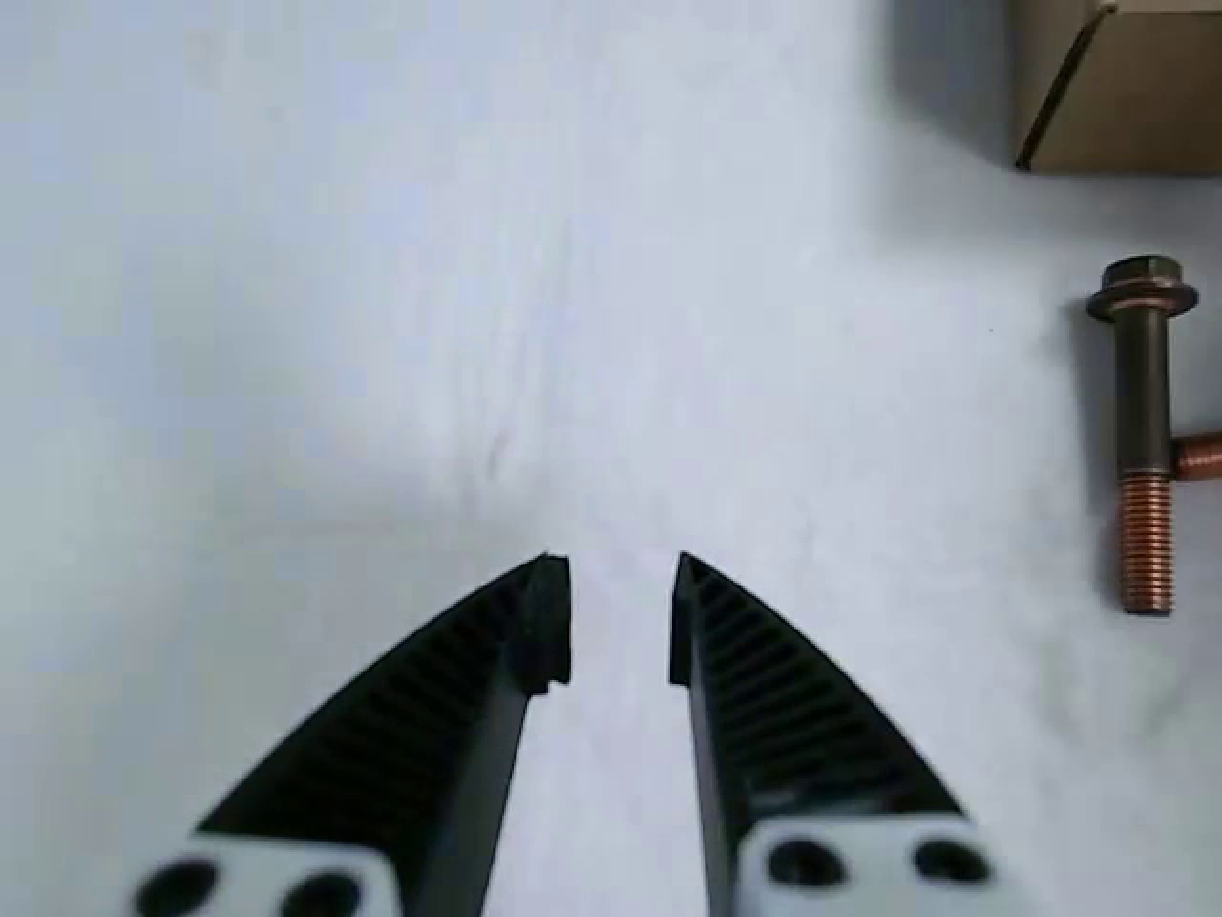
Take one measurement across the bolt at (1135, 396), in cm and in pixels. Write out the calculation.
Actual span ≈ 7.3 cm
Edge pixels: (1120, 593), (1146, 256)
Span in the image = sqrt((1146 - 1120)^2 + (593 - 256)^2) = 338 px
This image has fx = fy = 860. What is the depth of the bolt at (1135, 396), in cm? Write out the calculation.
Depth = focal length * actual span / span in the image = 860 * 7.3 / 338 = 18.6 cm
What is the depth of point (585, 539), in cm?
20.4
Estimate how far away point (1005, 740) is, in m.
0.177
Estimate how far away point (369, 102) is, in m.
0.257
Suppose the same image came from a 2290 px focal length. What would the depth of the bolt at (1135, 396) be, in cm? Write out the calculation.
Depth = focal length * actual span / span in the image = 2290 * 7.3 / 338 = 49.5 cm
